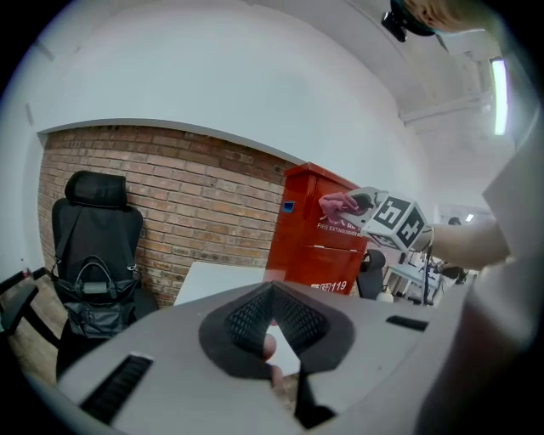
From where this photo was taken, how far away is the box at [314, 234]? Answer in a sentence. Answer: Measured from the camera, the box at [314, 234] is 35.3 cm away.
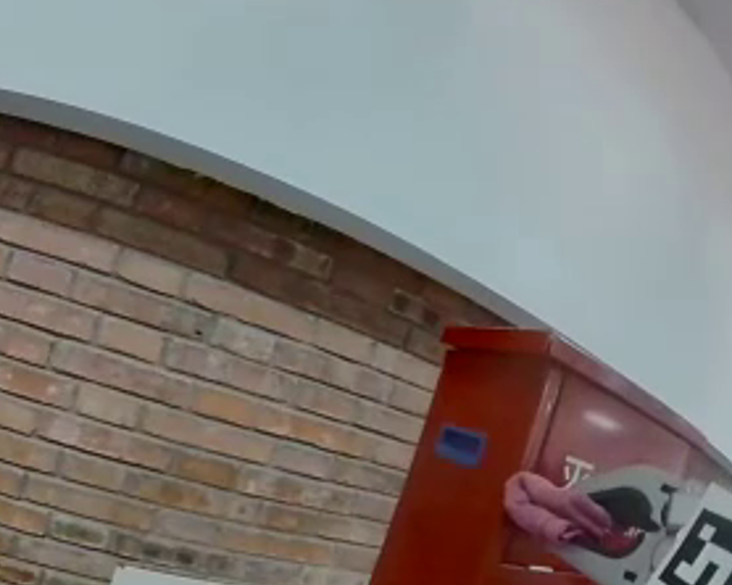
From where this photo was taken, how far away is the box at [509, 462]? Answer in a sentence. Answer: Measured from the camera, the box at [509, 462] is 34.3 cm away.
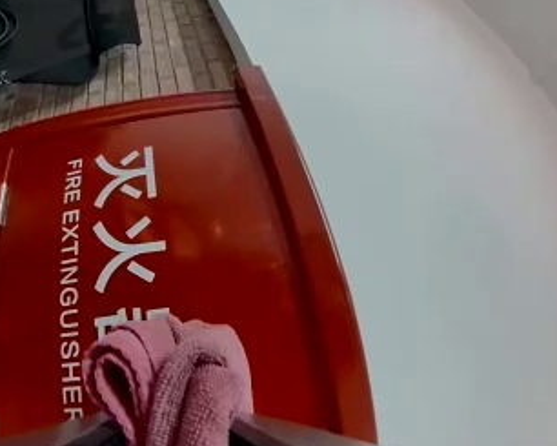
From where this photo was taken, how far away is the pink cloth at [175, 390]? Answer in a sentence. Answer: Measured from the camera, the pink cloth at [175, 390] is 6.9 cm away.
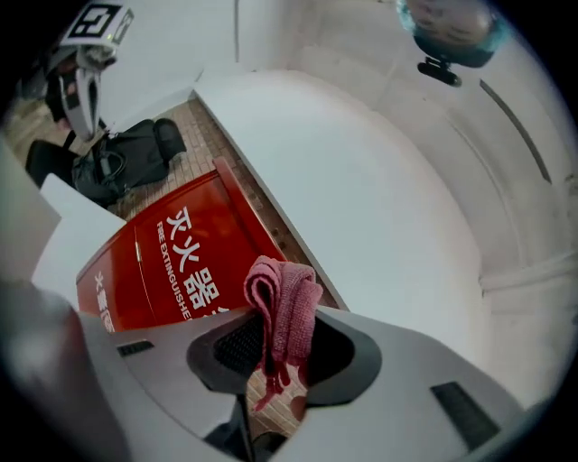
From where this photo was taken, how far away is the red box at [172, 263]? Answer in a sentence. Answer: Measured from the camera, the red box at [172, 263] is 17.1 cm away.
